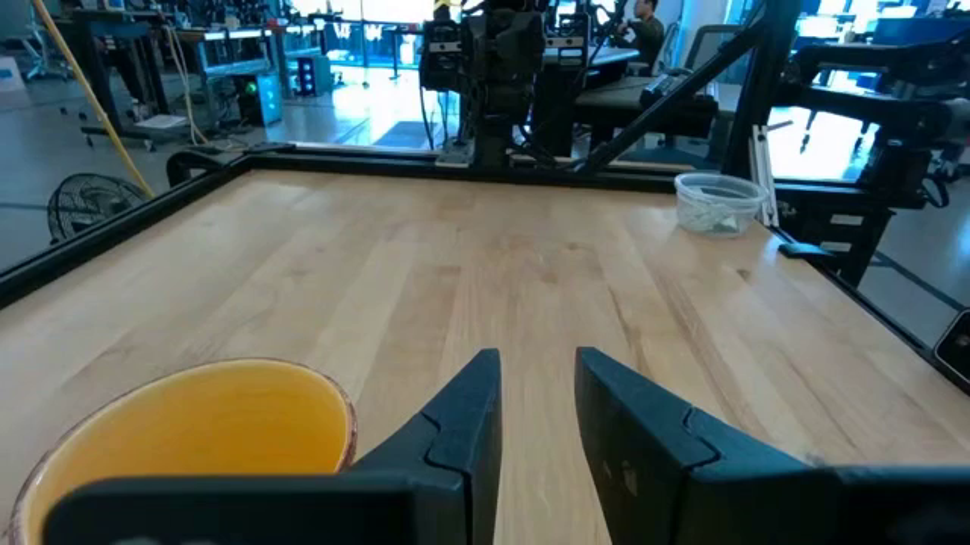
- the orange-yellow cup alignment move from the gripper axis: Left: 10.0 cm / down: 5.2 cm.
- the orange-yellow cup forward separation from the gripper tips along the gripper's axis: 5.1 cm.
